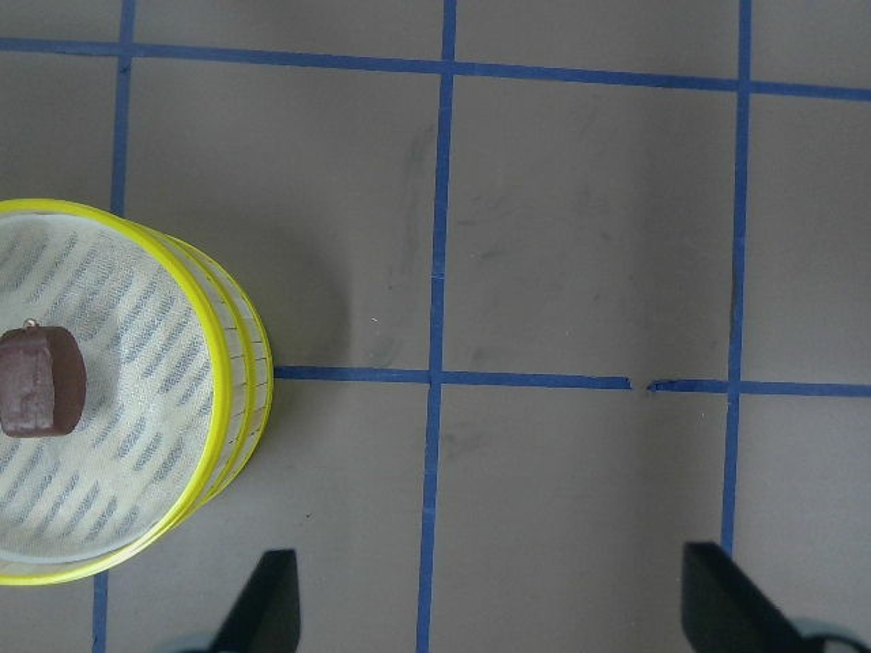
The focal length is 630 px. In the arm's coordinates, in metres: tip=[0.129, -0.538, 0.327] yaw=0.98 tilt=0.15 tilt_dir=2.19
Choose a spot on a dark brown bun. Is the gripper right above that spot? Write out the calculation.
Dark brown bun: at (38, 381)
Going straight down, the gripper lands at: (434, 422)
Gap right in the image ≈ -0.222 m
Gap up in the image ≈ 0.040 m
Image right, in the arm's axes = (cos(yaw), sin(yaw)) = (cos(0.98), sin(0.98)) = (0.557, 0.830)
Image up, in the arm's axes = (-sin(yaw), cos(yaw)) = (-0.830, 0.557)
Move = gap right × image right + gap up × image up = -0.222 × (0.557, 0.830) + 0.040 × (-0.830, 0.557) = (-0.157, -0.162) m
New position = tip + move = (0.129, -0.538) + (-0.157, -0.162) = (-0.028, -0.700) m
Distance to move = √((-0.157)² + (-0.162)²) = 0.226 m
Lined up (within 0.02 m)? 0.226 ≥ 0.02, so no
